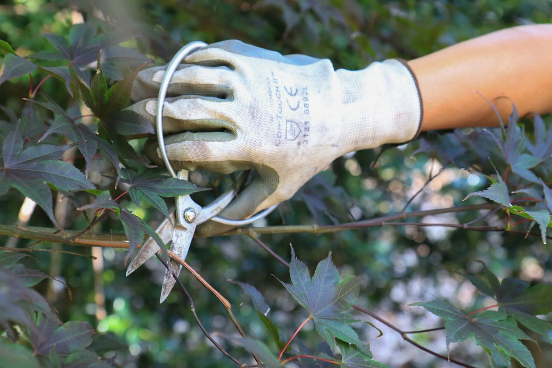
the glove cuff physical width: 2.9 inches.
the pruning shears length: 7.0 inches.
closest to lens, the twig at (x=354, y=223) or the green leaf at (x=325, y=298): The green leaf.
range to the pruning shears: 21.6 inches.
